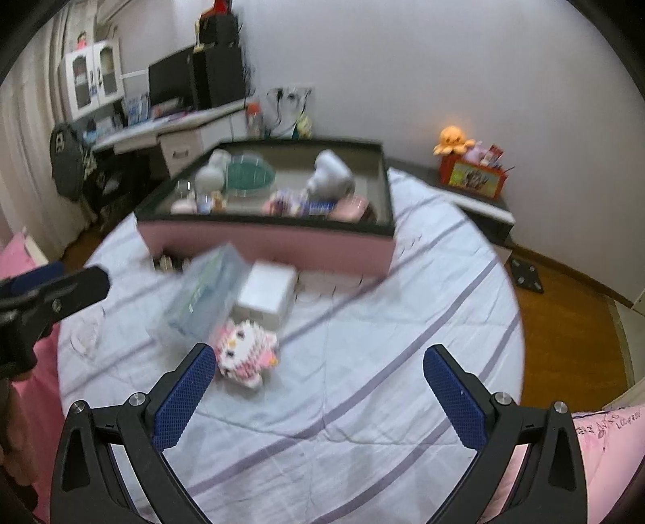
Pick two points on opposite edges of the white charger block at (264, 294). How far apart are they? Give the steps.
True size ≈ 4.0 cm
Edge pixels: (243, 285), (289, 305)
Size in the image = √((289 - 243)² + (305 - 285)²) = 50 px
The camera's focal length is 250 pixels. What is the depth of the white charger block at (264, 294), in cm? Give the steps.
Distance = focal length · true size / size in the image = 250 · 4.0 / 50 = 20.0 cm
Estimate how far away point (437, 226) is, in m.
0.28
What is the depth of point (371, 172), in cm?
36.6
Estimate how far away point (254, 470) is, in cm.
11.5
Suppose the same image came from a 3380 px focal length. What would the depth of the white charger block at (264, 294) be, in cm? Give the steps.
Distance = focal length · true size / size in the image = 3380 · 4.0 / 50 = 270.4 cm
